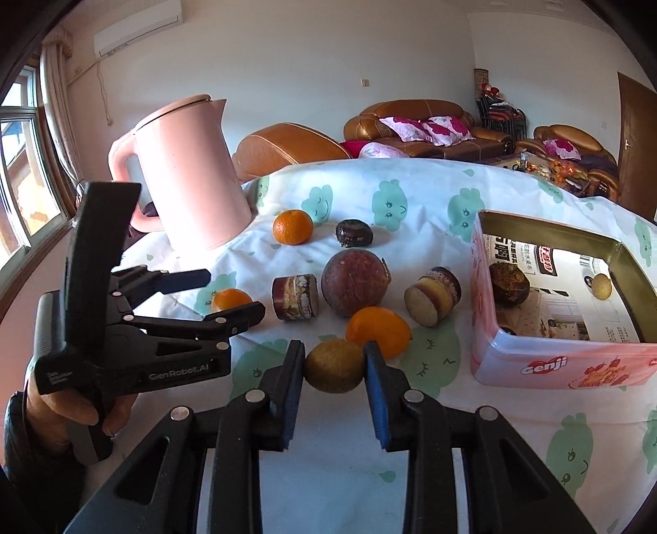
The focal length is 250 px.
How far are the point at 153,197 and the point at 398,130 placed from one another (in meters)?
2.31

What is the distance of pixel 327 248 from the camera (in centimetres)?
27.4

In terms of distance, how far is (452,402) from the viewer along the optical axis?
12.7 centimetres

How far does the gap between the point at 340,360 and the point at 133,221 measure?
38.9 cm

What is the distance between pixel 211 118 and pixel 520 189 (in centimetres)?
39.2

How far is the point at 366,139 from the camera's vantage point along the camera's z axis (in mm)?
2120

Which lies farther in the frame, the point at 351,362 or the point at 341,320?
the point at 341,320

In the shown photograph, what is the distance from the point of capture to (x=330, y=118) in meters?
2.18

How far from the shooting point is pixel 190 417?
64mm

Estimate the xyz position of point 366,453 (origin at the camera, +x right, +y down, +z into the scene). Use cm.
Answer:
(1.9, 9.4, 11.5)

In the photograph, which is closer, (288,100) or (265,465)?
(265,465)

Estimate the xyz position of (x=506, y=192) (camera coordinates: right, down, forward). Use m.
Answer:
(0.197, -0.102, 0.221)

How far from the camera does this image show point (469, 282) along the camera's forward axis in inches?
7.78

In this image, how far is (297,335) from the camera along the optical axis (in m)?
0.19

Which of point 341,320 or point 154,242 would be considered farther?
point 154,242

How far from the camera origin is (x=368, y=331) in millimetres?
151

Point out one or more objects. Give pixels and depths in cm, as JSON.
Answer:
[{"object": "brown fruit", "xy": [508, 284], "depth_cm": 16.3}, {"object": "small yellow-brown fruit", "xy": [334, 366], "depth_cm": 10.4}, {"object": "dark wrinkled fruit", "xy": [354, 233], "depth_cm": 25.3}, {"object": "large purple fruit", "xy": [354, 282], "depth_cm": 17.0}, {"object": "pink kettle", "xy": [189, 173], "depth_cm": 26.3}, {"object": "pink Genji tin", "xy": [534, 362], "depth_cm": 10.2}]

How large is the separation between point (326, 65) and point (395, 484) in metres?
2.86
